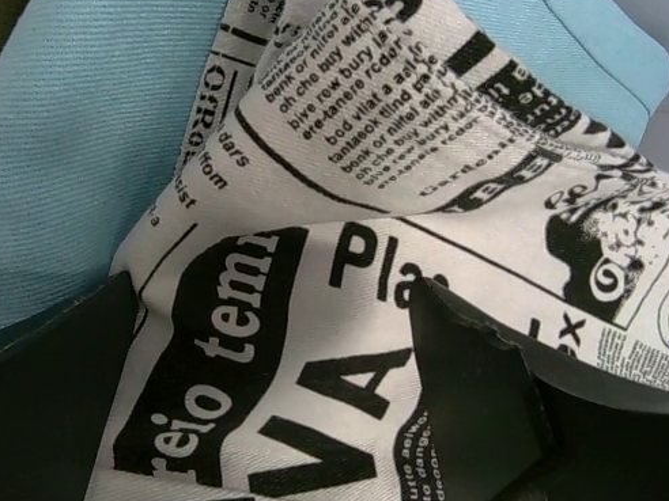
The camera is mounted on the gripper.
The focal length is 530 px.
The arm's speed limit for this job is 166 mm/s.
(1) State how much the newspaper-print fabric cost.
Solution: Can't tell from the photo.
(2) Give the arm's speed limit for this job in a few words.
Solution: 166 mm/s
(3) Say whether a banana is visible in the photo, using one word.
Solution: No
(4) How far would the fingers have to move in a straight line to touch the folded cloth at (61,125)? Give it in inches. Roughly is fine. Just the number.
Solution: 3
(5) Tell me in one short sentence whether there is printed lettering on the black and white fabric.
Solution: Yes, the fabric has printed lettering on it.
